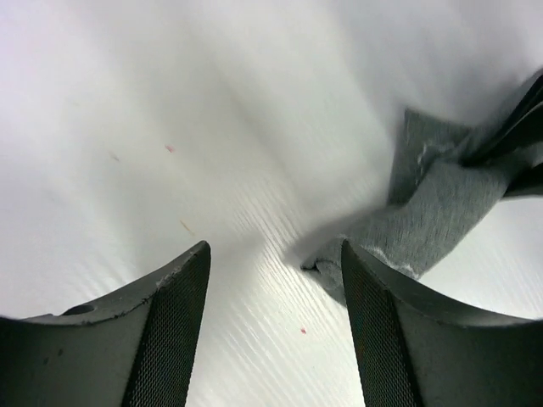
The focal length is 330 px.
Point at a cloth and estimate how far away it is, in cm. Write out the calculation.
Pixel: (453, 170)
Opposite edges: (398, 145), (476, 223)
Span in the image = √((476 − 398)² + (223 − 145)²) = 110 px
Physical span ≈ 7.4 cm
Distance = focal length × physical span ÷ span in the image = 330 × 7.4 ÷ 110 = 22.2 cm
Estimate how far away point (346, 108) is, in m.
0.227
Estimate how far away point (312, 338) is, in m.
0.211
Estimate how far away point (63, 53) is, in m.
0.174
